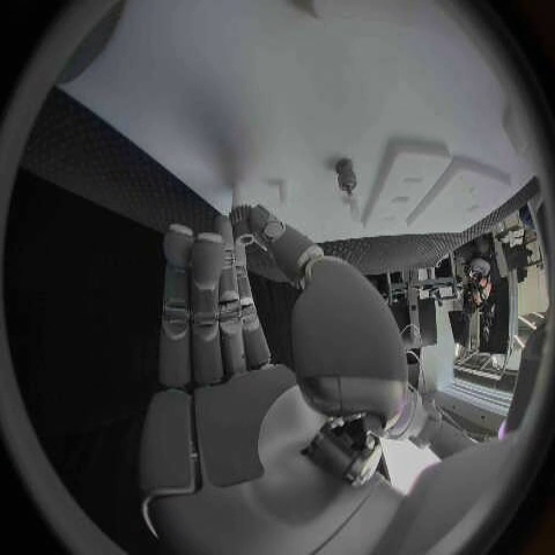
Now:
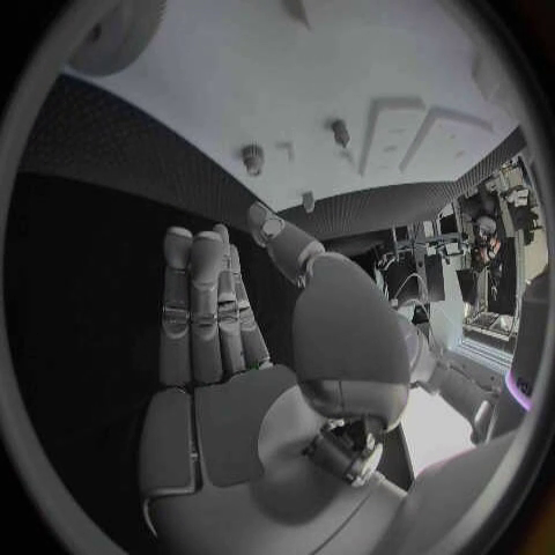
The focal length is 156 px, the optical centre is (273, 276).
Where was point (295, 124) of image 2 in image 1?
[291, 159]
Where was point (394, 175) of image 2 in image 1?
[400, 226]
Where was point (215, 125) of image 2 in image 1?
[193, 149]
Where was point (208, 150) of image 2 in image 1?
[187, 178]
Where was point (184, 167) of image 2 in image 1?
[162, 192]
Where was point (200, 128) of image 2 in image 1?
[175, 152]
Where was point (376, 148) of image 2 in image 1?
[385, 198]
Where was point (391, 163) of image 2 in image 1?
[398, 215]
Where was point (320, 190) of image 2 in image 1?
[316, 235]
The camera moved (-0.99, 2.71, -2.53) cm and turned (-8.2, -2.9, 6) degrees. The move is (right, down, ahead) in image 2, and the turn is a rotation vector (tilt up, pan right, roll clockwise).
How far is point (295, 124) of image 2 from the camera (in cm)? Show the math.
Same point in image 1: (291, 159)
Lens distortion: too large to triangulate
Depth: about 11.5 cm
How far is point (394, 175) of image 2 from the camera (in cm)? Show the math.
Same point in image 1: (400, 226)
Lens distortion: too large to triangulate
Depth: about 18.1 cm
